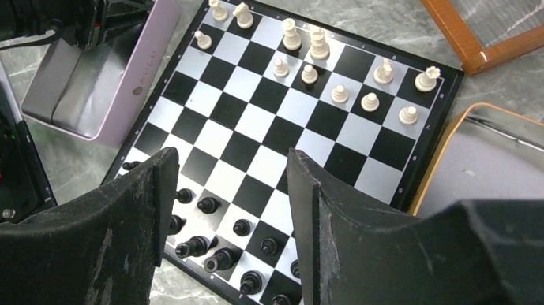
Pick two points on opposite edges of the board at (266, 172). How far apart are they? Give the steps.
True size: about 28.2 cm
Edge pixels: (205, 285), (344, 31)
Size in the image = sqrt((344 - 205)^2 + (285 - 31)^2) = 290 px
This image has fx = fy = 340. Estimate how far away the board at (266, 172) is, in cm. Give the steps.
Distance from the camera = focal length * true size / size in the image = 340 * 28.2 / 290 = 33.1 cm
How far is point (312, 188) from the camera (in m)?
0.09
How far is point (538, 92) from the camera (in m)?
0.31
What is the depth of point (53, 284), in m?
0.06
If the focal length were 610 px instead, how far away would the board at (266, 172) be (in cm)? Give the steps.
Distance from the camera = focal length * true size / size in the image = 610 * 28.2 / 290 = 59.3 cm
